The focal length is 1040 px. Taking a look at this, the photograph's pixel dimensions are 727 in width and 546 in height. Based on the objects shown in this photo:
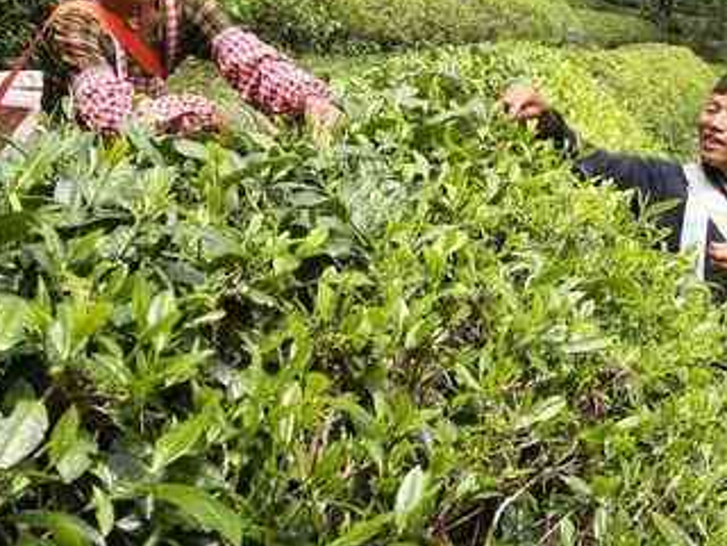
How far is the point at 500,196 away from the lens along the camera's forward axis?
2263mm

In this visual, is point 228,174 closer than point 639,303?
Yes

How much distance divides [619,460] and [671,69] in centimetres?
1701

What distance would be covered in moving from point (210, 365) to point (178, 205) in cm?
36

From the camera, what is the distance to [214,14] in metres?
2.64

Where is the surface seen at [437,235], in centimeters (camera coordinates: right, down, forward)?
(13, -7, 178)

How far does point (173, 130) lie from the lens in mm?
2087

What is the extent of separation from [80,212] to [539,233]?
102 centimetres

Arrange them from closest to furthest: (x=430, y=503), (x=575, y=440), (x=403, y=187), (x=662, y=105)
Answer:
(x=430, y=503) < (x=575, y=440) < (x=403, y=187) < (x=662, y=105)

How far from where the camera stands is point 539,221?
2.13 m

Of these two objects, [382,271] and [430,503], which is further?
[382,271]

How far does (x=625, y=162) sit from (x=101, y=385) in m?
2.18

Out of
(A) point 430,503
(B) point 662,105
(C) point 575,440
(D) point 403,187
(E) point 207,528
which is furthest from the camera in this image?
(B) point 662,105

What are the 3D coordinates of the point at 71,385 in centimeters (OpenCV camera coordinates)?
(-31, 12, 116)

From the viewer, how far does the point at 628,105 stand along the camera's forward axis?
9.98m

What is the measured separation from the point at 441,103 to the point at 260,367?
1616 mm

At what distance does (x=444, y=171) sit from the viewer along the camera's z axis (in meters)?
2.11

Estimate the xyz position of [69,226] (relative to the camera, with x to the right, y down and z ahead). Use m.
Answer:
(-0.39, -0.06, 1.41)

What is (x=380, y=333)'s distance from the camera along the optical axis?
4.86ft

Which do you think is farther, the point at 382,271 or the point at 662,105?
the point at 662,105

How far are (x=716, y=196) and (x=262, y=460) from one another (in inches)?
83.5

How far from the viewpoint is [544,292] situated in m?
1.76

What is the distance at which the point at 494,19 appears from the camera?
1717 centimetres
